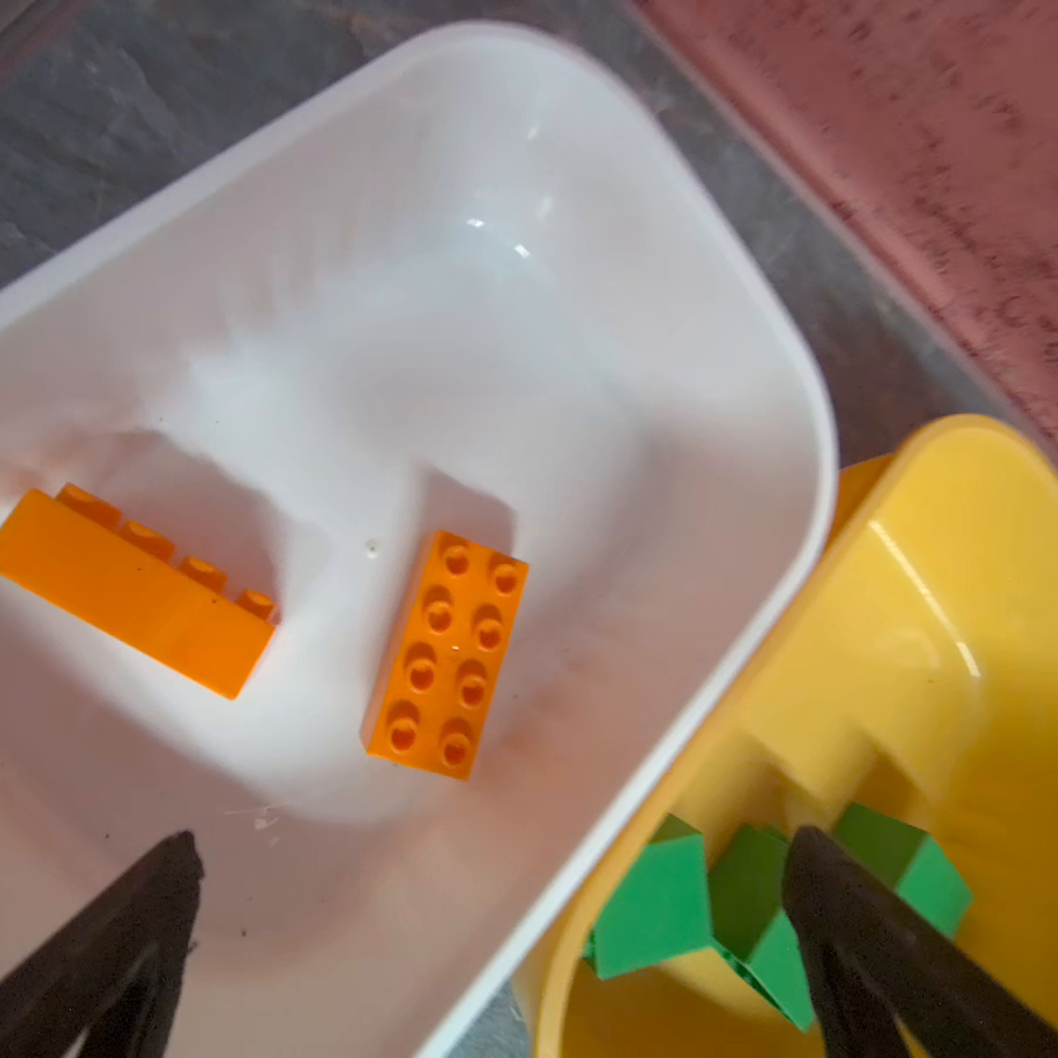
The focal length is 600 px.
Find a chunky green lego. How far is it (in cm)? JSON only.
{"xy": [653, 920], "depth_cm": 17.4}
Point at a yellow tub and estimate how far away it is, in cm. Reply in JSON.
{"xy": [959, 689], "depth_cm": 26.0}
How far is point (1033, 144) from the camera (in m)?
0.233
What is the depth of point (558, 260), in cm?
20.5
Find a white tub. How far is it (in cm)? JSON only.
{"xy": [442, 314], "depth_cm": 20.4}
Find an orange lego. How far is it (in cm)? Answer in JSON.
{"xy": [89, 560], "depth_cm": 14.1}
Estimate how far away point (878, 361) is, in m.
0.272
